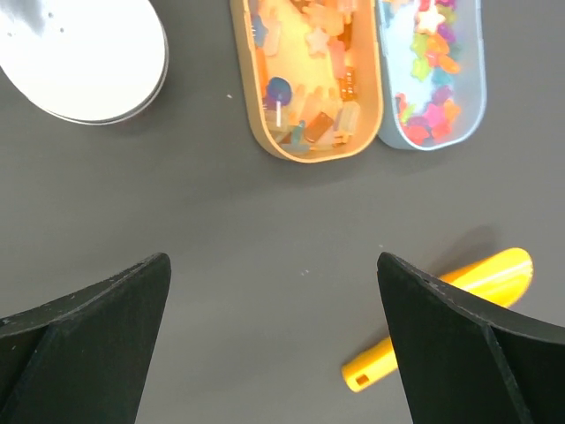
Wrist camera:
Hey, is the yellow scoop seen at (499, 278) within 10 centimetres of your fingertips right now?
no
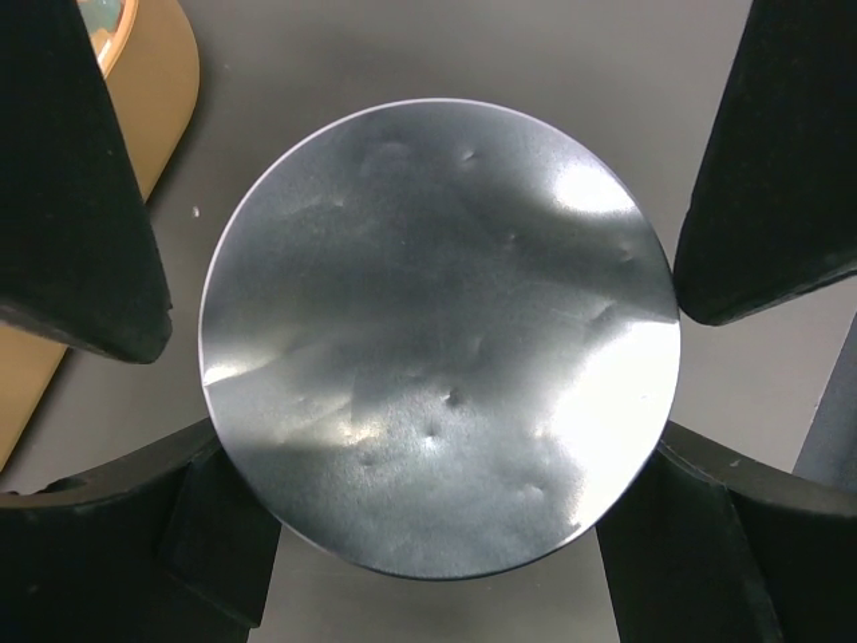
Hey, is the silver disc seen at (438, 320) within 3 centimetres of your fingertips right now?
no
